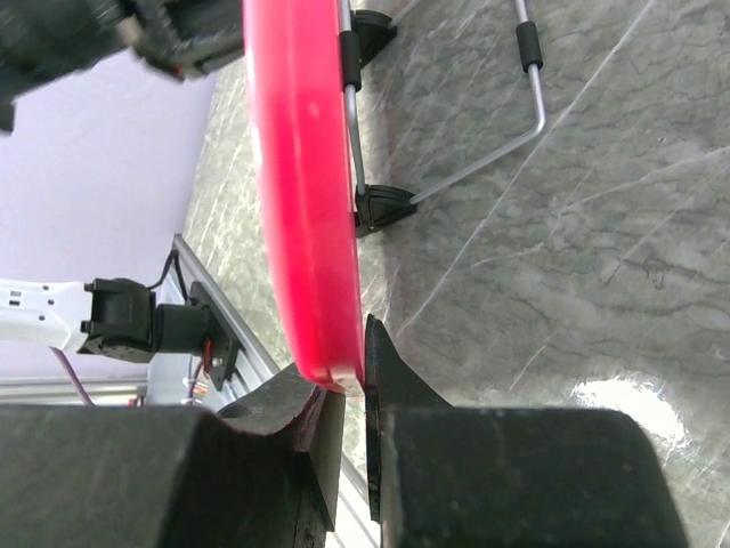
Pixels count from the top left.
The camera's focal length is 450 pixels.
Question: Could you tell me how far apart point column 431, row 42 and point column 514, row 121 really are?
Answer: Roughly 10.8 cm.

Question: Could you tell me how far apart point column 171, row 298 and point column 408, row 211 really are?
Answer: Roughly 59.1 cm.

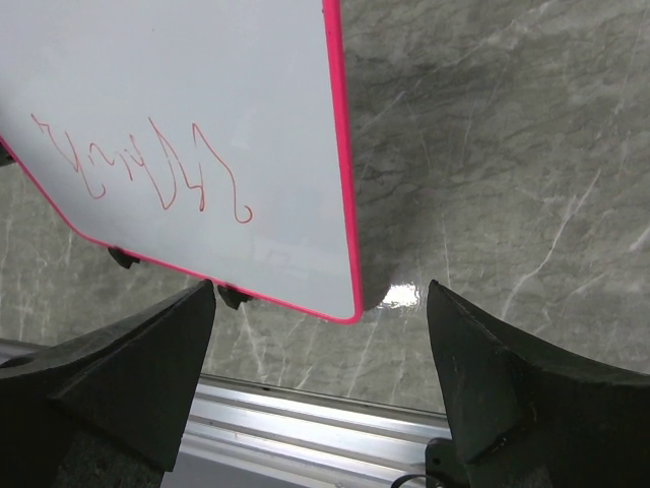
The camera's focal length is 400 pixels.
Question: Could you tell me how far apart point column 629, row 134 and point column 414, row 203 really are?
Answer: Roughly 14.9 cm.

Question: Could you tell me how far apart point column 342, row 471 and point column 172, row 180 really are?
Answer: Roughly 30.6 cm.

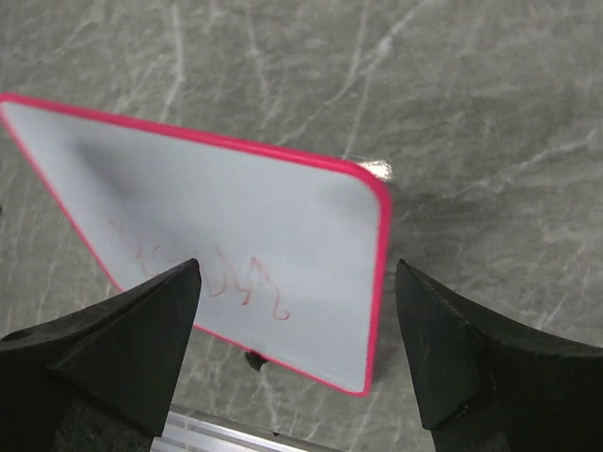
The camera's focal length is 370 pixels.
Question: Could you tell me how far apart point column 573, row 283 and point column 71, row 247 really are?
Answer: Roughly 66.4 cm.

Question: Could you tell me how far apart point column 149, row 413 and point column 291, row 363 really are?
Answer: Roughly 30.5 cm.

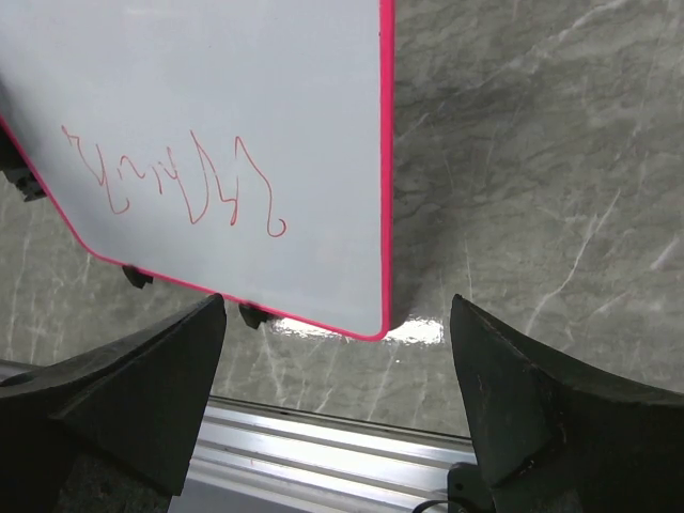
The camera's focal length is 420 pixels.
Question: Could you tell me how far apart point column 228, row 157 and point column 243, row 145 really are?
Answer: Roughly 1.8 cm.

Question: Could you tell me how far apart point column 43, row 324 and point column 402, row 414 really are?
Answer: Roughly 52.2 cm.

